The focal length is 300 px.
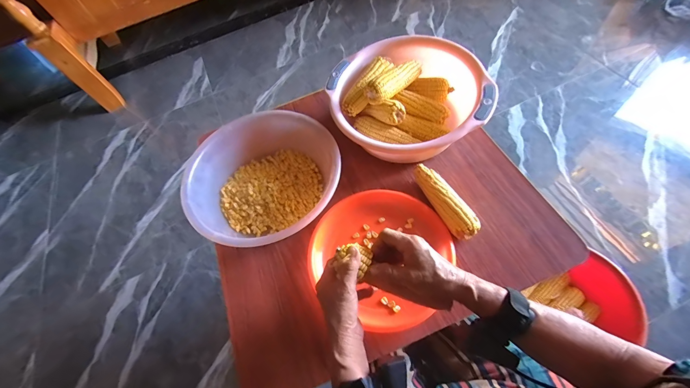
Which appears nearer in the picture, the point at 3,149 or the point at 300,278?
the point at 300,278

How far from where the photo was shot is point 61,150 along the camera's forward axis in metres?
1.358

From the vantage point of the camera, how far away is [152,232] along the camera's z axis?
1.100m

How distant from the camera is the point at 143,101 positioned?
4.949ft

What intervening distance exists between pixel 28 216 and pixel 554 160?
2.086 metres

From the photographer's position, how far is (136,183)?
1.226 m

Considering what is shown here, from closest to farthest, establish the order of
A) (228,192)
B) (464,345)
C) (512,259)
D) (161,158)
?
(464,345)
(512,259)
(228,192)
(161,158)

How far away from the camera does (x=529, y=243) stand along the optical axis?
496mm

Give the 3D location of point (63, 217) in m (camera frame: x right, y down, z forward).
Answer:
(-1.100, 0.093, 1.159)

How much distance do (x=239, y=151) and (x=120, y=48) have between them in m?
1.704

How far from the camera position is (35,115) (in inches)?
59.26

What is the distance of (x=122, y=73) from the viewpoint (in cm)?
167.6

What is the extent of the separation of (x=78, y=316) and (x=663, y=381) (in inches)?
53.55

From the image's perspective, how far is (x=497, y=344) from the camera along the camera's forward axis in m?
0.370

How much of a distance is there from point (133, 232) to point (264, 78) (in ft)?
3.012

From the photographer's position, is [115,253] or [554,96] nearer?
[115,253]

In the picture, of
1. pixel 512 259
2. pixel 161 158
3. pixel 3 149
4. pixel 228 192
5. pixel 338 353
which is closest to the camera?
pixel 338 353

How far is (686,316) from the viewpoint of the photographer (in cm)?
83.9

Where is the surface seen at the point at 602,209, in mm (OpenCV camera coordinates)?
(944, 57, 1087)

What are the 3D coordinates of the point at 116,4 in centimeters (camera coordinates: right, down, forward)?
(-97.3, -80.9, 126.4)

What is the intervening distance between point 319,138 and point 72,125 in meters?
1.540

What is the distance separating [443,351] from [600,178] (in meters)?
1.063

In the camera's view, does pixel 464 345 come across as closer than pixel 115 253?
Yes
